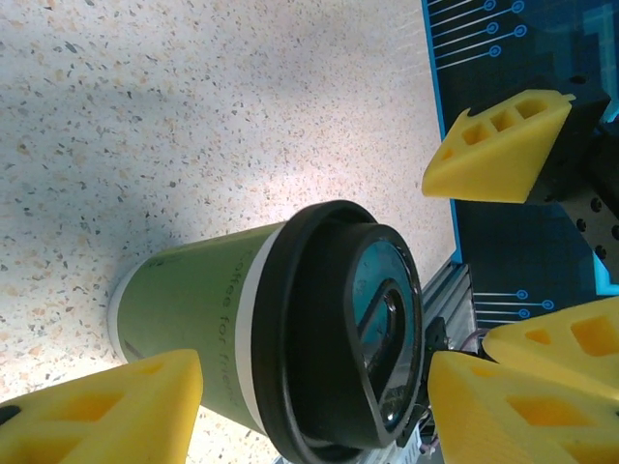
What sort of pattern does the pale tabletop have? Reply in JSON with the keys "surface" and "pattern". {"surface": "tabletop", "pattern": "speckled"}
Which is nearest the camera out of the cup near (x=209, y=309) and the surface at (x=347, y=198)? Use a full sentence. Of the cup near (x=209, y=309) and the surface at (x=347, y=198), the camera is closer to the cup near (x=209, y=309).
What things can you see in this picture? There is a paper coffee cup with a lid, a speckled pale surface, yellow gripper fingers with black mounts, and a dark blue panel with circuit-like lines.
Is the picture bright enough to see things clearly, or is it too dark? Bright enough to see clearly
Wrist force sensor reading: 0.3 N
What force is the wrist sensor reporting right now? The wrist sensor is reporting a force of 0.3 N.
